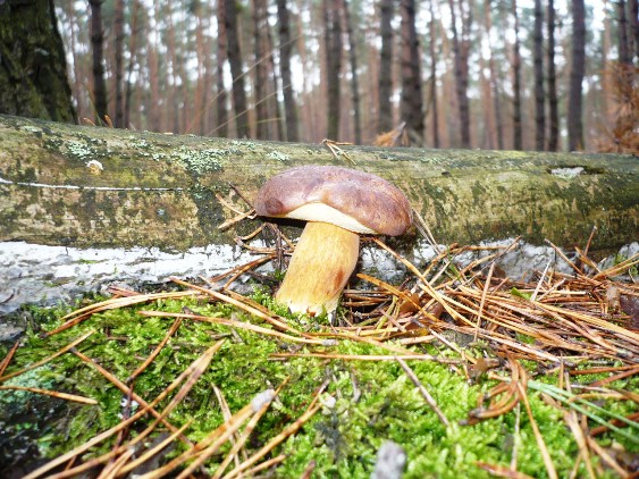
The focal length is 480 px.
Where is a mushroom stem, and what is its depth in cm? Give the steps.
Location: (319, 268)
Endpoints: (295, 311), (341, 228)
Size in pixels = sqrt((341 - 295)^2 + (311 - 228)^2) = 95 px
True size ≈ 4.3 cm
Distance = focal length * true size / size in pixels = 480 * 4.3 / 95 = 21.7 cm
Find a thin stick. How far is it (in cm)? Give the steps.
Location: (423, 391)
Endpoints: (397, 356), (448, 425)
Size in pixels = sqrt((448 - 397)^2 + (425 - 356)^2) = 86 px
True size ≈ 2.8 cm
Distance = focal length * true size / size in pixels = 480 * 2.8 / 86 = 15.6 cm
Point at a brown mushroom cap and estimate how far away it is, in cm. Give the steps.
Location: (336, 199)
Endpoints: (260, 190), (410, 210)
Size in pixels = sqrt((410 - 260)^2 + (210 - 190)^2) = 151 px
True size ≈ 6.3 cm
Distance = focal length * true size / size in pixels = 480 * 6.3 / 151 = 20.0 cm
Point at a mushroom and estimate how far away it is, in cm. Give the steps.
Location: (329, 227)
Endpoints: (289, 309), (358, 171)
Size in pixels = sqrt((358 - 289)^2 + (309 - 171)^2) = 154 px
True size ≈ 6.6 cm
Distance = focal length * true size / size in pixels = 480 * 6.6 / 154 = 20.6 cm
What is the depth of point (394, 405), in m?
0.158
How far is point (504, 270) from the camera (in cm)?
28.4
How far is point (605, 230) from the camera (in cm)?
31.0
